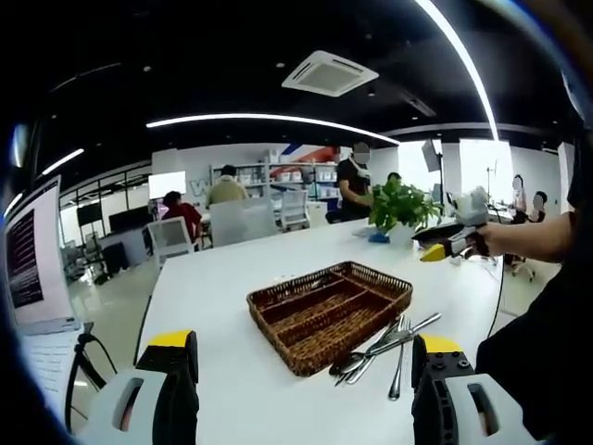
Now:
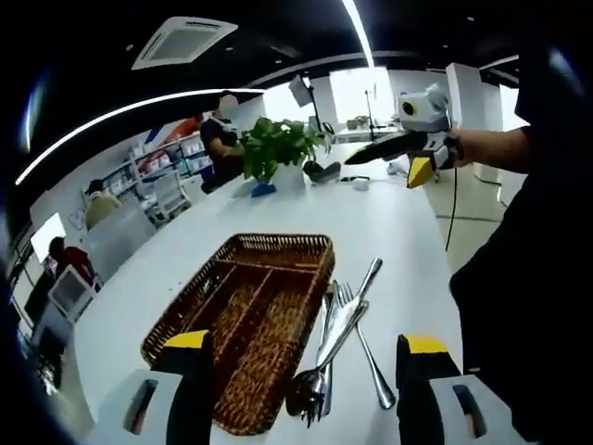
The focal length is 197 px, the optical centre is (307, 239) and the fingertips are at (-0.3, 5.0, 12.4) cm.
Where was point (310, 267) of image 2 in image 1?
[392, 298]
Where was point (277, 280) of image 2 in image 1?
[367, 299]
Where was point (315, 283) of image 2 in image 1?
[390, 306]
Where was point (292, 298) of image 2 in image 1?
[371, 314]
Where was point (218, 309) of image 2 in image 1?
[317, 300]
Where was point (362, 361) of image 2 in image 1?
[394, 365]
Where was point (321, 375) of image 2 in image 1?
[364, 359]
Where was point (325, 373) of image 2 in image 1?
[368, 360]
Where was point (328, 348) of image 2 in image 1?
[378, 347]
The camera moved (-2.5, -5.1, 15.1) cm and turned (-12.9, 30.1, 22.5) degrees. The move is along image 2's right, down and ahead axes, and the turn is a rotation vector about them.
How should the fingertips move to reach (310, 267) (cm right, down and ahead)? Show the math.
Same point in image 1: (392, 298)
Lens distortion: too large to triangulate
Estimated depth: about 36.5 cm
Right of the camera = (x - centre x) * depth / focal length = (310 - 307) * 36.5 / 197 = 0.6 cm
Down from the camera = (y - centre y) * depth / focal length = (267 - 239) * 36.5 / 197 = 5.2 cm
From the fingertips = (right, down, depth) - fingertips = (0.6, 5.2, 36.5) - (-0.3, 5.0, 12.4) = (0.9, 0.2, 24.1) cm
Between the fingers? no
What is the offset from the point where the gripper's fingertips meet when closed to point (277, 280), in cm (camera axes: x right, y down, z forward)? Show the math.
Same point in image 1: (367, 299)
Lens distortion: small
Corrected for the turn = (367, 299) rotated by (12.9, -30.1, -22.5) degrees = (272, 246)
Shift in y = 246 - 280 = -34 px
Pixels from centre = 246 - 239 = 7 px
Depth = (focal length * move down - pixels from centre * move ahead) / shift = (197 * (-5.1) - 7 * 15.1) / (-34) = (-1004.7 - 105.7) / (-34) = -1110.4 / (-34) = 32.7 cm
Right of the camera: about -5.1 cm
Down from the camera: about 6.9 cm
From the fingertips = (right, down, depth) - fingertips = (-5.1, 6.9, 32.7) - (-0.3, 5.0, 12.4) = (-4.8, 1.9, 20.3) cm
Between the fingers? no
